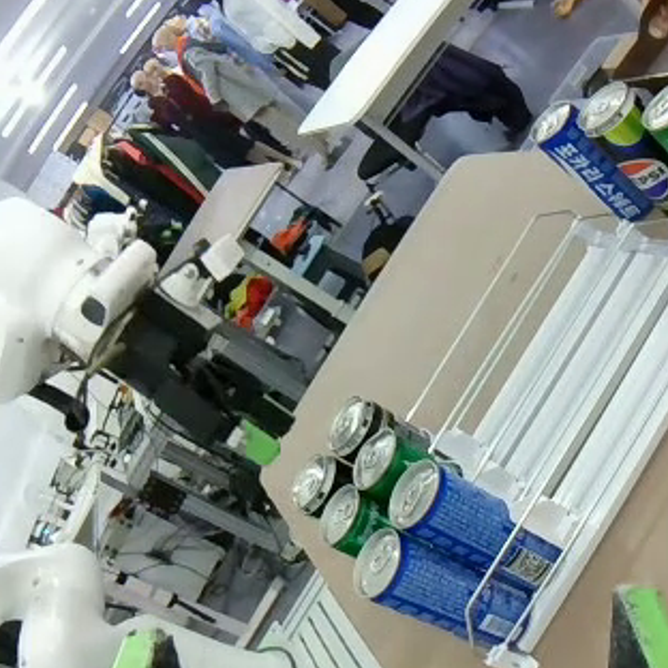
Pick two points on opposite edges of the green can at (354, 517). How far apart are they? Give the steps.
Actual size ≈ 4.6 cm
Edge pixels: (329, 543), (370, 502)
Apparent size = √((370 - 329)² + (543 - 502)²) = 58 px
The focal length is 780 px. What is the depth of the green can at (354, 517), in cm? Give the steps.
Distance = focal length · actual size / apparent size = 780 · 4.6 / 58 = 61.9 cm
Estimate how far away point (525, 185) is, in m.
0.954
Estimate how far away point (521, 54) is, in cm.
371.1
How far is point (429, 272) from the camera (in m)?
1.045
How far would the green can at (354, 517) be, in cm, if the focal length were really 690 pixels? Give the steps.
Distance = focal length · actual size / apparent size = 690 · 4.6 / 58 = 54.7 cm
